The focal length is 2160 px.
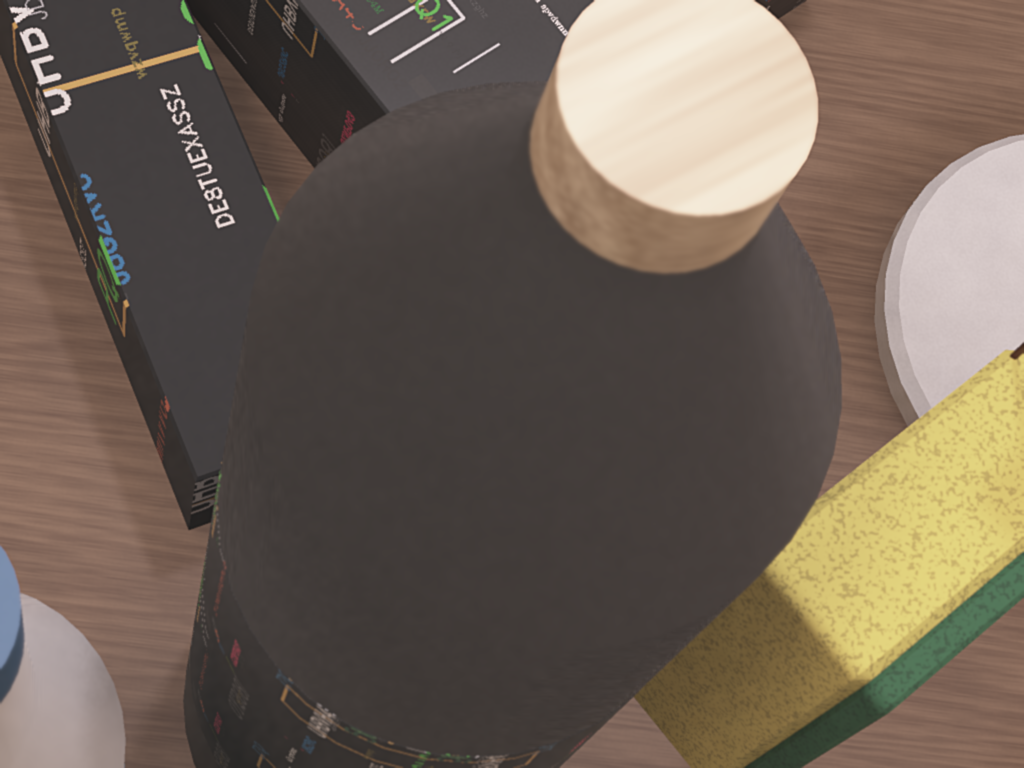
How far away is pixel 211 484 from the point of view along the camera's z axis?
504mm

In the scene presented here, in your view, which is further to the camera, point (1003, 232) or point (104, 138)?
point (1003, 232)

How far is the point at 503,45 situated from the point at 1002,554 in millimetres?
209

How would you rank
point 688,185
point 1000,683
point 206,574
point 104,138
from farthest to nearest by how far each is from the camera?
1. point 1000,683
2. point 104,138
3. point 206,574
4. point 688,185

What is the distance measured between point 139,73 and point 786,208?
182mm

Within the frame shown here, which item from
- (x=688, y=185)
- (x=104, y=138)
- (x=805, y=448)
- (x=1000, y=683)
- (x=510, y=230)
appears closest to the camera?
(x=688, y=185)

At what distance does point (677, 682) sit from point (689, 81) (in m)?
0.210

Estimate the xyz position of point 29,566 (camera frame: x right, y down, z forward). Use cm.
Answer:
(-11.7, 4.4, 52.3)

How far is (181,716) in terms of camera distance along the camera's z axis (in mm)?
517

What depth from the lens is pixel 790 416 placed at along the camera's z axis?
0.960ft

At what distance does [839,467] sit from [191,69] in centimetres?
19.7

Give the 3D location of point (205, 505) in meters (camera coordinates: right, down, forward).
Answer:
(-0.074, 0.029, 0.518)

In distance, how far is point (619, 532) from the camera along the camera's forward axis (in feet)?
0.931

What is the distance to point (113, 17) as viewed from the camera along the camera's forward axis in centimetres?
53.5

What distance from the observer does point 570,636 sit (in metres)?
0.296

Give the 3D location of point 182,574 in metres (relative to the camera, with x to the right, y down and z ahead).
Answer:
(-0.081, 0.047, 0.529)

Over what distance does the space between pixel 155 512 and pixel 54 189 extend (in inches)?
3.55

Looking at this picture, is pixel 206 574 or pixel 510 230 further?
pixel 206 574

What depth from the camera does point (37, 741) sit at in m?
0.338

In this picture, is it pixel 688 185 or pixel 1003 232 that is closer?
pixel 688 185

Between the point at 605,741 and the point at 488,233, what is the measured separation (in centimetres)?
29.1

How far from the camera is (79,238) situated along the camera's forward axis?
54.3cm

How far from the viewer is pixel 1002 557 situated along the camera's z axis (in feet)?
1.220
